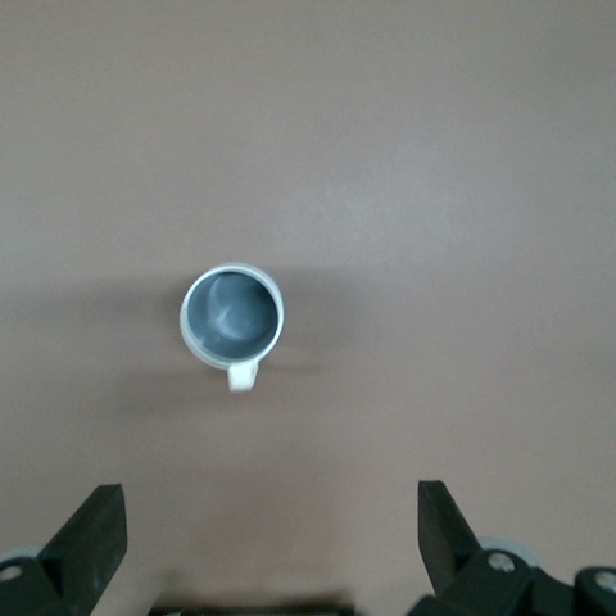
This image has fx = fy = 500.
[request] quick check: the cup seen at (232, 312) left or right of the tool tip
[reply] Left
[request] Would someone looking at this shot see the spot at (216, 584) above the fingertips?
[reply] No
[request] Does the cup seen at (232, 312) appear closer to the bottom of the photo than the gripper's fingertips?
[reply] No
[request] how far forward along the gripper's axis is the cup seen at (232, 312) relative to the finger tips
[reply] Approx. 330 mm
